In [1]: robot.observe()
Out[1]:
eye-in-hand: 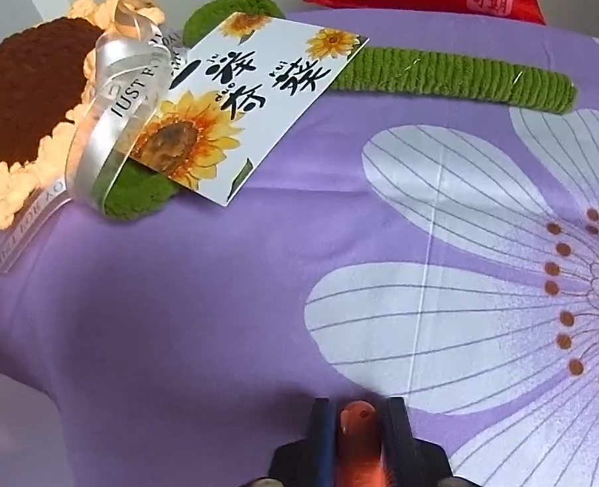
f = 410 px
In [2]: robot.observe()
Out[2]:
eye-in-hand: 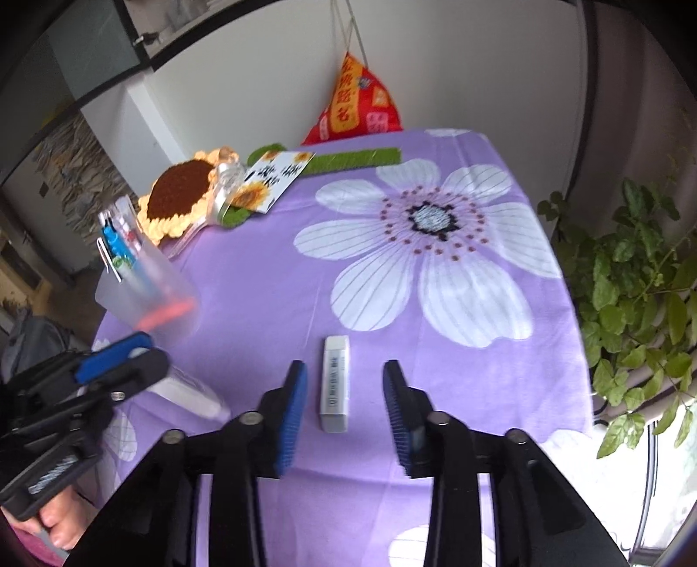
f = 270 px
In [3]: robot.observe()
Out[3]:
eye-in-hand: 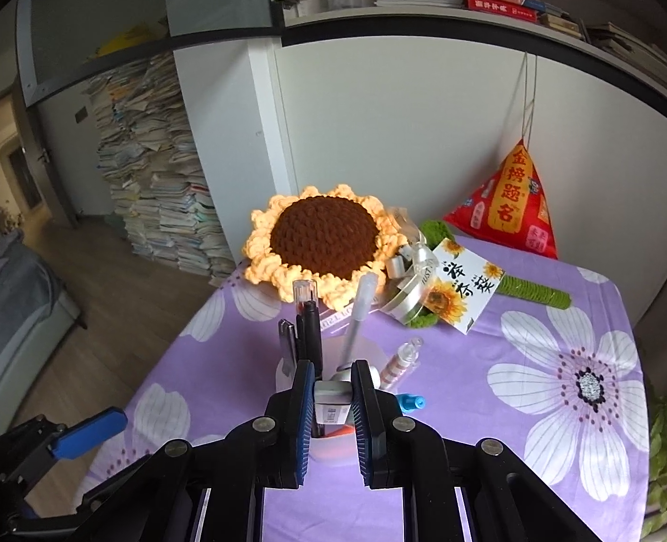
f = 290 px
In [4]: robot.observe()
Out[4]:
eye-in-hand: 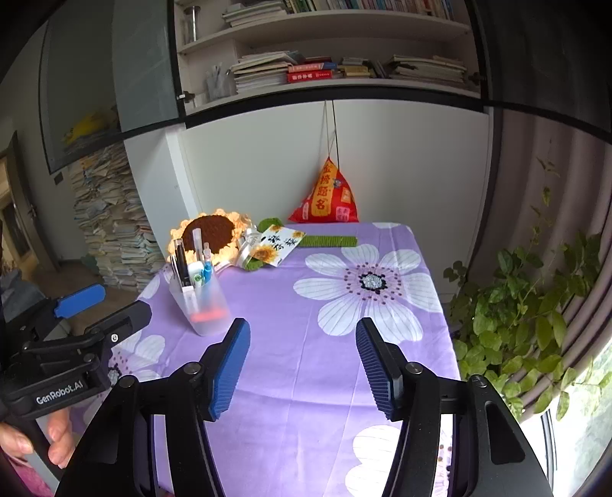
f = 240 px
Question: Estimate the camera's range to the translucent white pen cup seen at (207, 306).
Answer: 0.304 meters.

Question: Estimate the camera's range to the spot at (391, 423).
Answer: 0.199 meters.

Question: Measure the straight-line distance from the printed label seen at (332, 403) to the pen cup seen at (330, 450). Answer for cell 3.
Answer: 0.087 meters.

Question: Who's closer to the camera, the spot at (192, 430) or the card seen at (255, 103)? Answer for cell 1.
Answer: The spot at (192, 430).

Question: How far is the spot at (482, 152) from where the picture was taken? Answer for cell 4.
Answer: 0.555 meters.

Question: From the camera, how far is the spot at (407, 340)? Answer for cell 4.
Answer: 0.289 meters.

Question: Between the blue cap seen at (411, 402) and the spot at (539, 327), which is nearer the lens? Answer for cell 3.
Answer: The blue cap seen at (411, 402).

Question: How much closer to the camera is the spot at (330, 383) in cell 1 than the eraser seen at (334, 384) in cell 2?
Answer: 0.034 meters.

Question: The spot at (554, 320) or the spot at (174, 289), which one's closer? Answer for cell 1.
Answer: The spot at (554, 320).

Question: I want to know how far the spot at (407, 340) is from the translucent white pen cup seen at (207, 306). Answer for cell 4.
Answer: 0.280 meters.

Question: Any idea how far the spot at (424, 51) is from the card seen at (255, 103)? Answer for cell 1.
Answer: 0.086 meters.

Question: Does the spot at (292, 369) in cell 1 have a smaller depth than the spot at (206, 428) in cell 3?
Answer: Yes.

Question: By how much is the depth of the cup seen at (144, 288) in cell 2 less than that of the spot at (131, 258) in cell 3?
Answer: 1.274 meters.

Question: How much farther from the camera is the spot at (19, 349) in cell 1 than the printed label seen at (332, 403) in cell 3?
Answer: 0.057 meters.

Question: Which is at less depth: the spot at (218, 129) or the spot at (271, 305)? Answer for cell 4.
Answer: The spot at (271, 305).

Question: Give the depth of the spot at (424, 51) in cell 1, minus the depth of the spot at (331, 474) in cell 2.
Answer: 0.041 meters.

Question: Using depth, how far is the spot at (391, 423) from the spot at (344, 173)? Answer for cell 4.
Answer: 0.672 meters.

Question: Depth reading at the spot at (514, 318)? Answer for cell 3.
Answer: 0.289 meters.

